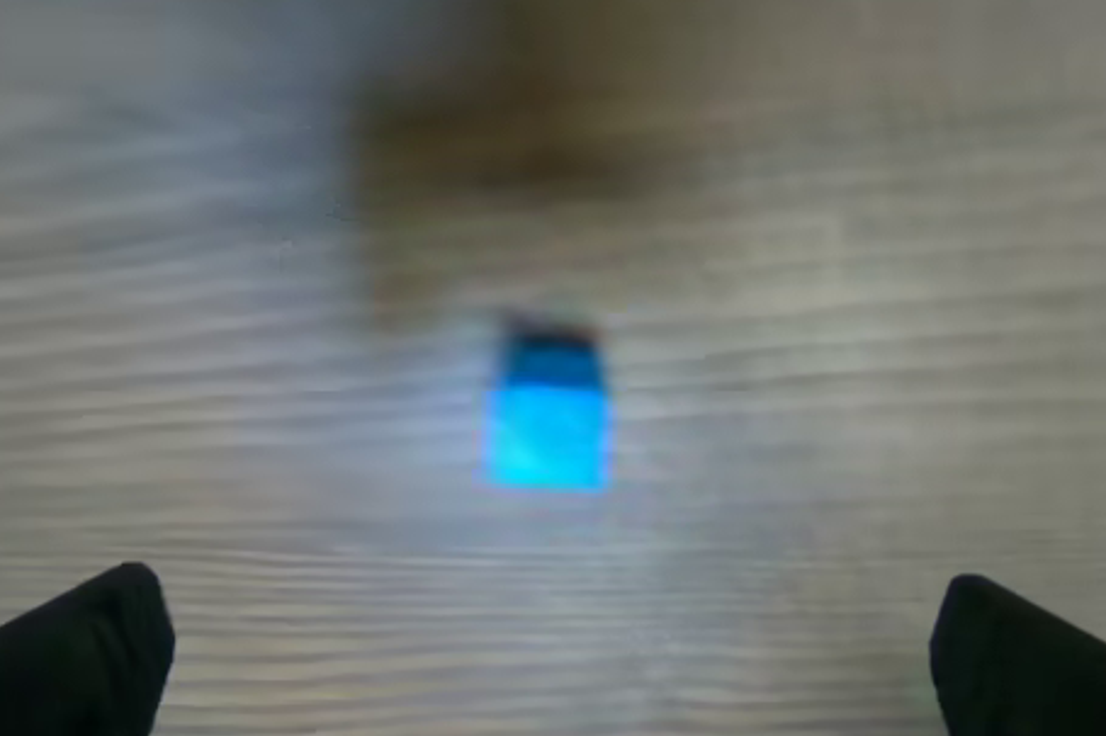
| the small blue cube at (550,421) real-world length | 4.1 cm |
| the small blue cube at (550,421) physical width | 2.7 cm |
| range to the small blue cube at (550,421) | 17.9 cm |
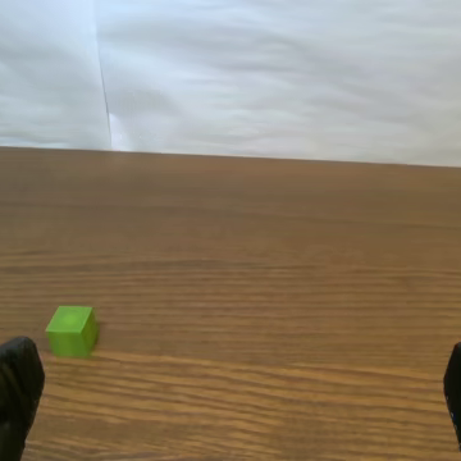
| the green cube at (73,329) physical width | 3.6 cm |
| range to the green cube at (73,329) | 29.7 cm |
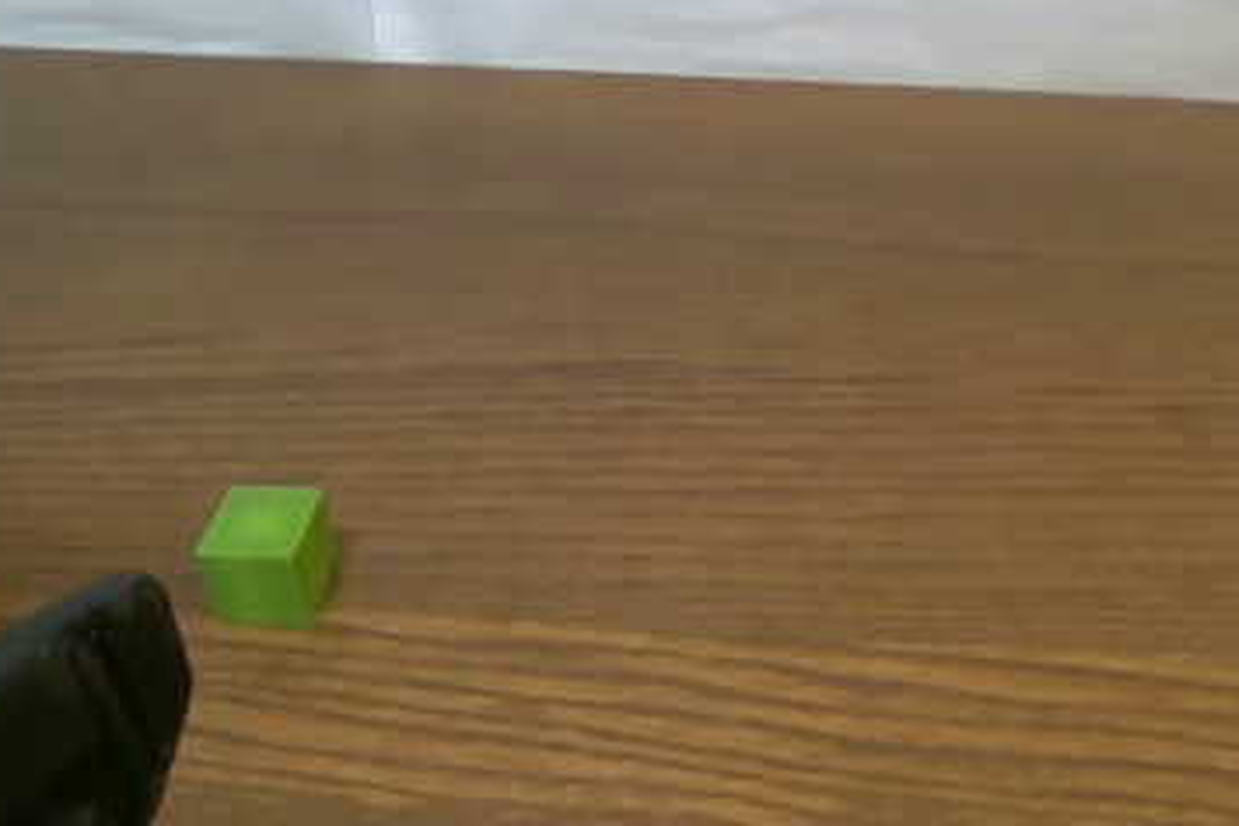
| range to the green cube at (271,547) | 29.8 cm |
